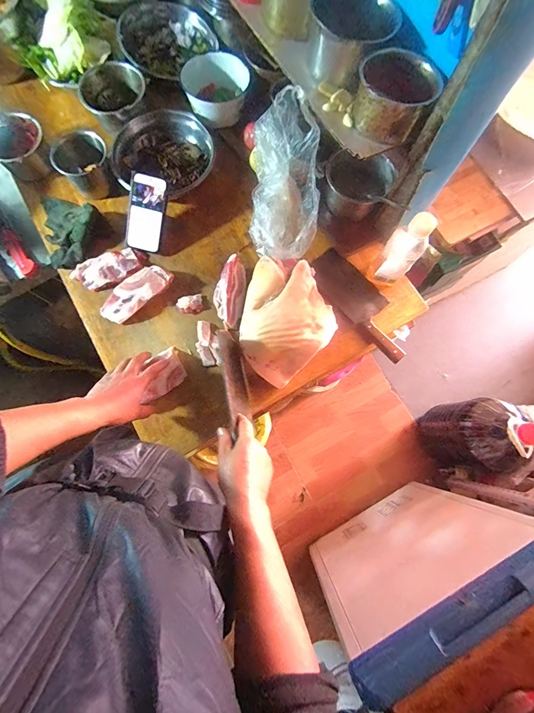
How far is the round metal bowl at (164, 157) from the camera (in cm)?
77.7
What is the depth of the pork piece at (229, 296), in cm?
71.8
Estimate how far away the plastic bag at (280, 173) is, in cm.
70.8
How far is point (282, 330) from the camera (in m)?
0.630
